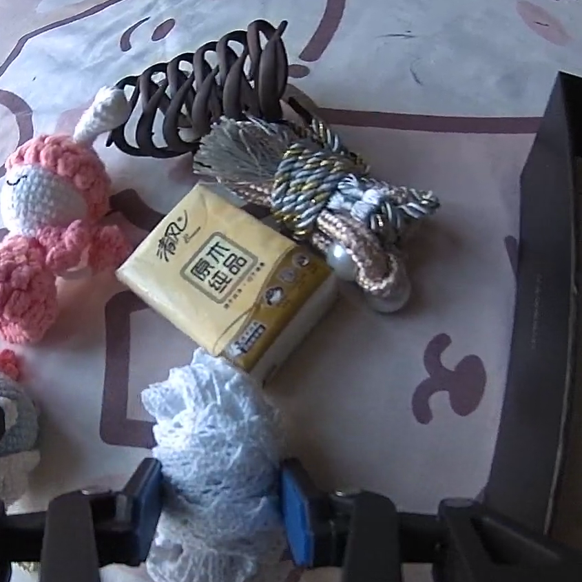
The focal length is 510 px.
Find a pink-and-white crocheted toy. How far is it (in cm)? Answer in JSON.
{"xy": [55, 193], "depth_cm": 21.1}
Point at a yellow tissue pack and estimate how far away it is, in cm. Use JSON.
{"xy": [246, 293], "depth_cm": 18.8}
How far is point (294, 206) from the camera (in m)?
0.193
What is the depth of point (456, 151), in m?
0.214
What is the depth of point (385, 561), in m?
0.069
